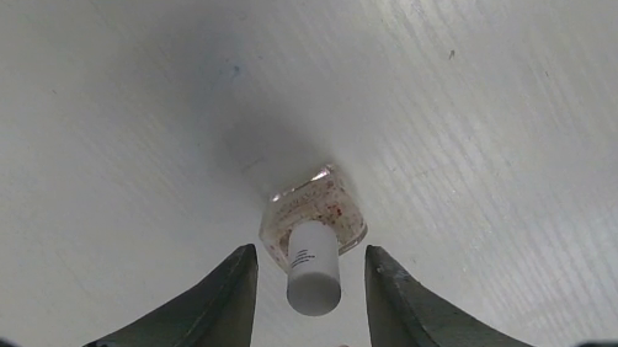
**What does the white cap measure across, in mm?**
14 millimetres

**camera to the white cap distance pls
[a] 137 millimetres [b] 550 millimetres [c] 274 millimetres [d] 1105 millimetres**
a

